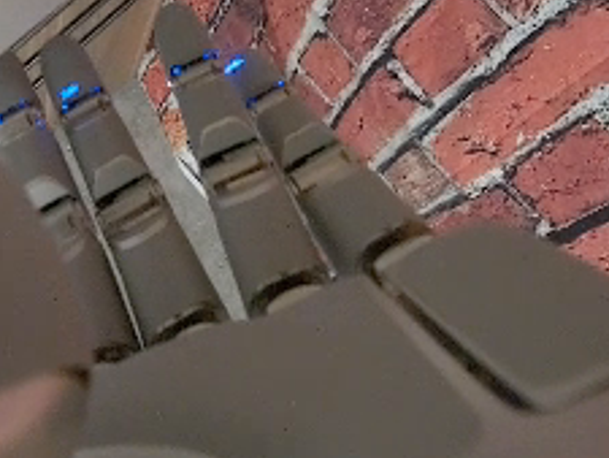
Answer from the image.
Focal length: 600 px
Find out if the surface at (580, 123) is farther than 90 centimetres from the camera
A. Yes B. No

B. No

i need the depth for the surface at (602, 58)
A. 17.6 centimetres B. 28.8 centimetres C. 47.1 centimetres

C. 47.1 centimetres

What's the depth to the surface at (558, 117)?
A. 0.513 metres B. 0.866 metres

A. 0.513 metres

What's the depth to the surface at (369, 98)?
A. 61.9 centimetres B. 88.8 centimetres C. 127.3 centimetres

A. 61.9 centimetres

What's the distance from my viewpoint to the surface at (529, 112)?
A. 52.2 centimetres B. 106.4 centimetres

A. 52.2 centimetres

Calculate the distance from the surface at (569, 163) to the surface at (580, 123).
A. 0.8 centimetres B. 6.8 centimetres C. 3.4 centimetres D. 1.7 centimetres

C. 3.4 centimetres

